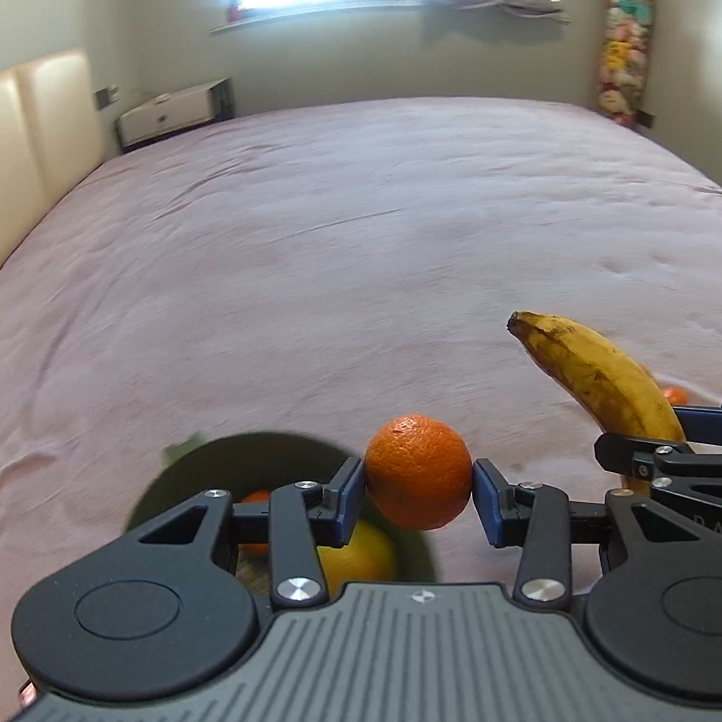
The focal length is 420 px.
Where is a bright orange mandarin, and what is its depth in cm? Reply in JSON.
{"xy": [418, 466], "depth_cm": 13.8}
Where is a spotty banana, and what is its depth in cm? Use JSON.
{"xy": [607, 383], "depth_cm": 18.2}
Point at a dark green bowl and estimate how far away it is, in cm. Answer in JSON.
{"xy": [254, 461], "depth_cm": 26.1}
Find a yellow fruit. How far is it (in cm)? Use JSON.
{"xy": [369, 557], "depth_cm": 23.2}
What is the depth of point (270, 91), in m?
1.647
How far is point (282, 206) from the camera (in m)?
0.647
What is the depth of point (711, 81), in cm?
127.3
